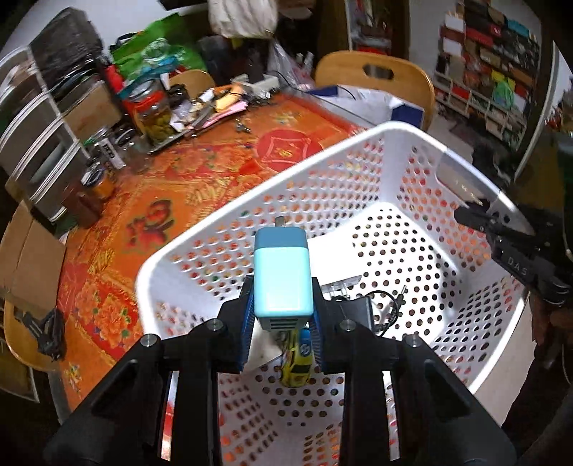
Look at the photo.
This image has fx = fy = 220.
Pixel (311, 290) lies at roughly 10 cm from the camera.
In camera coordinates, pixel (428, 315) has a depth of 19 cm.
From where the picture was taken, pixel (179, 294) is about 18 cm away.
